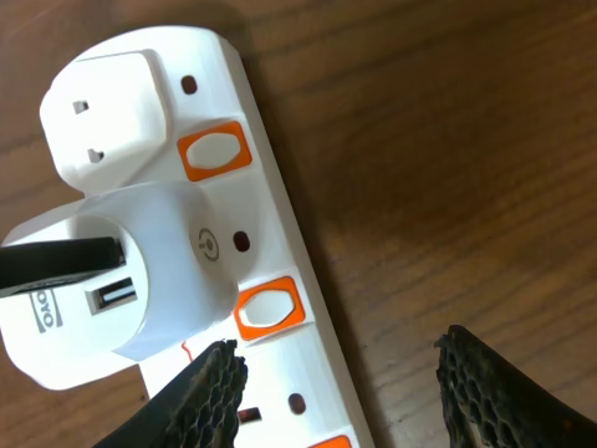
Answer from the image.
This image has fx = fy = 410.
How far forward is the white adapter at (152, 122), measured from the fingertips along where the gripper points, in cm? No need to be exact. 6 cm
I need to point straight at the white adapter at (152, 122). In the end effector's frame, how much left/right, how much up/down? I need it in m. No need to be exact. left by 0.06 m and up by 0.05 m
